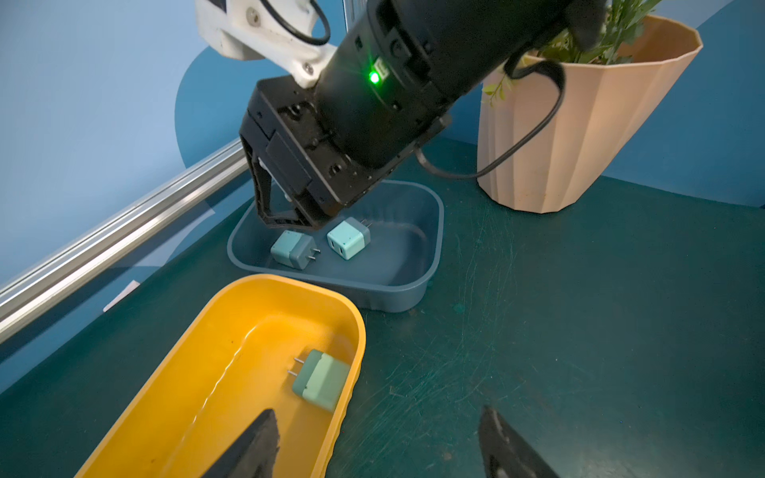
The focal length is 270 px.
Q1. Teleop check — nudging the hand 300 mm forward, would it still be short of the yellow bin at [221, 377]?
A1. no

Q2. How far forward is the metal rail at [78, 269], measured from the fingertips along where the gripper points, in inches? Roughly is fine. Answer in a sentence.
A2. Ignoring sideways offset, the metal rail at [78, 269] is ahead of the fingertips along the tool axis by 7 in.

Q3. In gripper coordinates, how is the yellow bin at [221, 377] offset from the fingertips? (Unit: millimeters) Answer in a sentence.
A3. In gripper coordinates, the offset from the fingertips to the yellow bin at [221, 377] is 154 mm to the left, 133 mm down and 121 mm forward.

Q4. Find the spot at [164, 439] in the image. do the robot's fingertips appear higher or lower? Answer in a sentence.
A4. The robot's fingertips are higher in the image.

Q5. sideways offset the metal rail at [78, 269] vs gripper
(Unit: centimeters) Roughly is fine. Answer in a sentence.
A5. The lateral move that lines the hand up with the metal rail at [78, 269] is 32 cm to the left.

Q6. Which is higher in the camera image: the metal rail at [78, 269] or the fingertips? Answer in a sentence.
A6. In the camera image, the metal rail at [78, 269] appears higher than the fingertips.

